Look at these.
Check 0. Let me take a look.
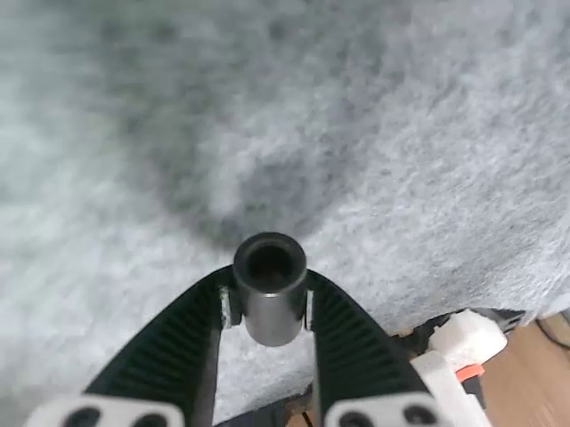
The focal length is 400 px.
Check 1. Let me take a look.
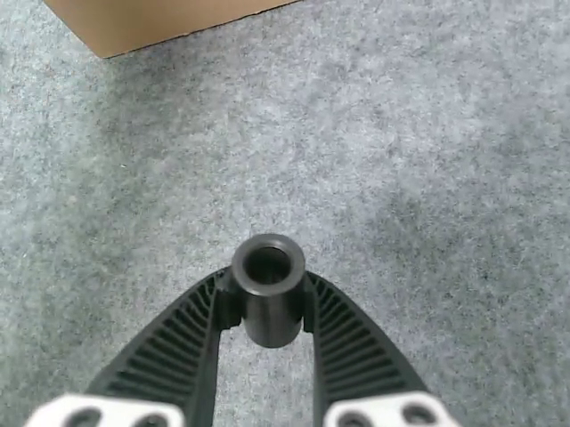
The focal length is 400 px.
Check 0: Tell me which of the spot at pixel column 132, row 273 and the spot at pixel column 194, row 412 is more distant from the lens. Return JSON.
{"result": "spot at pixel column 132, row 273"}

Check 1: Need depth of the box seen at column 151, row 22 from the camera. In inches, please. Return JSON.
{"result_in": 10.5}

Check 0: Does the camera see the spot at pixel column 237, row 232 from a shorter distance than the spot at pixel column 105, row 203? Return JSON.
{"result": false}

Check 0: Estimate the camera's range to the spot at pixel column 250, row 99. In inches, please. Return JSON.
{"result_in": 3.4}

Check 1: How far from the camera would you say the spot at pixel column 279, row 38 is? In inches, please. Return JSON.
{"result_in": 10.5}

